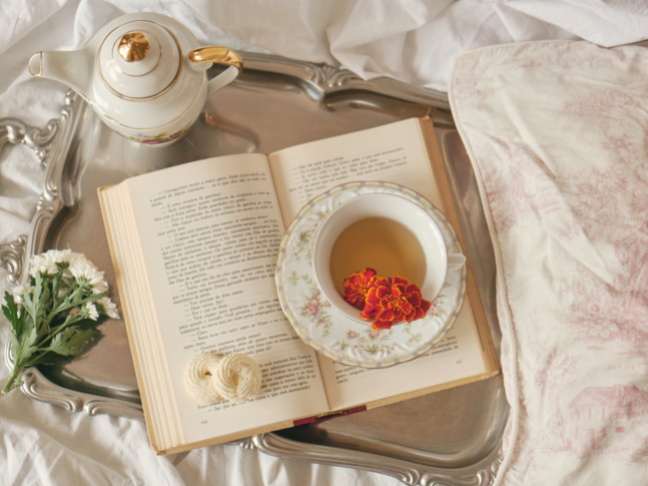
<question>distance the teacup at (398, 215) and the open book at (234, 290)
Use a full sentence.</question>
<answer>From the teacup at (398, 215) to the open book at (234, 290) it is 13.6 centimetres.</answer>
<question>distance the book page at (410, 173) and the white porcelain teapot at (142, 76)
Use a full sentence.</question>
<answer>From the book page at (410, 173) to the white porcelain teapot at (142, 76) it is 22.4 centimetres.</answer>
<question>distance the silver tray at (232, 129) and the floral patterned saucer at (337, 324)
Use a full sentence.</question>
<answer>From the silver tray at (232, 129) to the floral patterned saucer at (337, 324) it is 18.8 centimetres.</answer>
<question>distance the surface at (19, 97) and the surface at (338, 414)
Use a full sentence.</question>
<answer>From the surface at (19, 97) to the surface at (338, 414) it is 38.0 centimetres.</answer>
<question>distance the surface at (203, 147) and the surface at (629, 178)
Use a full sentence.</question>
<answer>From the surface at (203, 147) to the surface at (629, 178) it is 32.5 centimetres.</answer>
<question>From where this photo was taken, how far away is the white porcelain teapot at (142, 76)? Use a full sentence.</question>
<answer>The white porcelain teapot at (142, 76) lies at roughly 38.0 centimetres from the camera.</answer>
